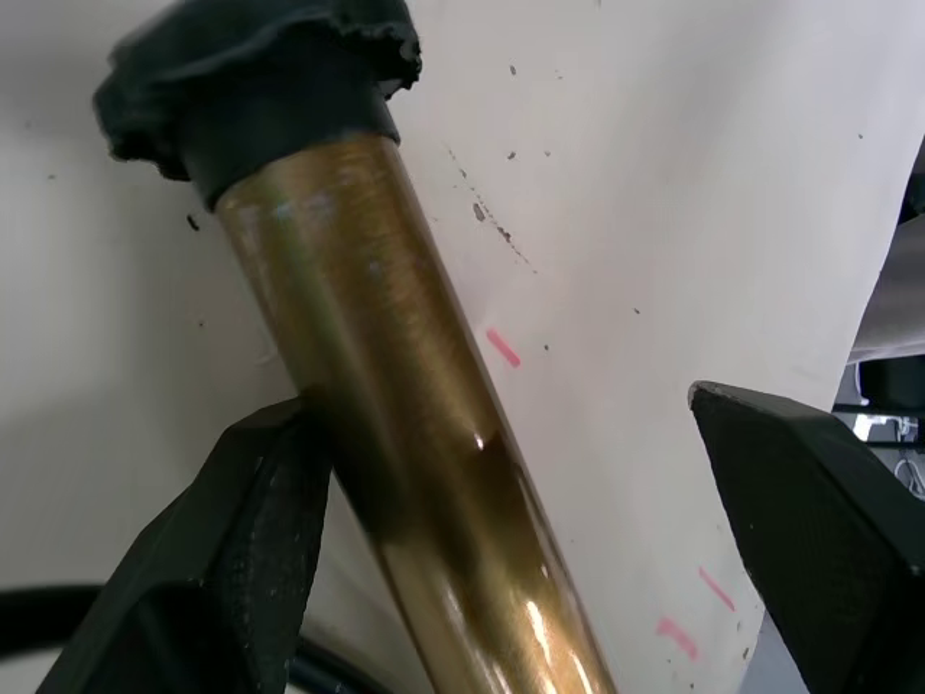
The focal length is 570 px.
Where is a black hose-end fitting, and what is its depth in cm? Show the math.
Pixel: (223, 87)
Edge pixels: (107, 137), (413, 26)
Size in pixels = √((413 − 107)² + (137 − 26)²) = 326 px
Real size ≈ 4.6 cm
Distance = focal length × real size / size in pixels = 570 × 4.6 / 326 = 8.0 cm
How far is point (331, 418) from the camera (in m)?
0.084
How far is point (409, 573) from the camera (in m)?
0.088
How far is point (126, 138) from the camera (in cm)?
8.0
